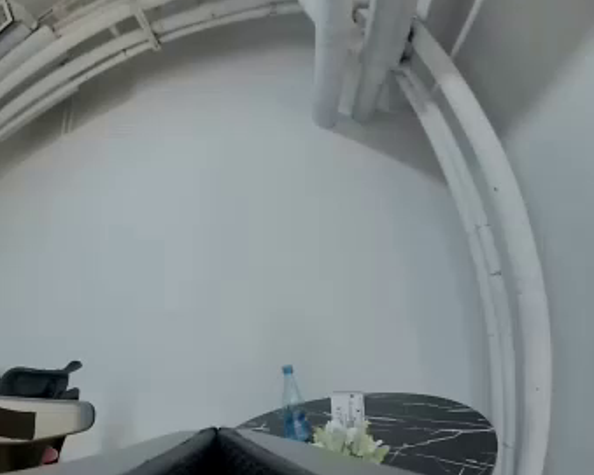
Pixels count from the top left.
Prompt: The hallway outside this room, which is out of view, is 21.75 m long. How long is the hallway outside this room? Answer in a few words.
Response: 21.75 m

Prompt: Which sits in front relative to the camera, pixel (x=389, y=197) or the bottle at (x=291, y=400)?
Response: bottle at (x=291, y=400)

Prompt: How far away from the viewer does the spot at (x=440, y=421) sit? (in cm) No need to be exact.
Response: 61

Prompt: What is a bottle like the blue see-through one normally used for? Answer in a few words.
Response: Holding drinks such as water.

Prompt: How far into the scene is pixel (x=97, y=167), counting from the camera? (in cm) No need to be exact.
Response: 134

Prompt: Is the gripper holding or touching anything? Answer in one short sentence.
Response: The gripper does not appear to be holding anything.

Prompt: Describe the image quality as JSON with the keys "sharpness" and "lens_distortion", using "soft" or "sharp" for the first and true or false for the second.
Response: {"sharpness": "soft", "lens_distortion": true}

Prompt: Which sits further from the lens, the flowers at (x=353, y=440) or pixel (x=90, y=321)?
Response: pixel (x=90, y=321)

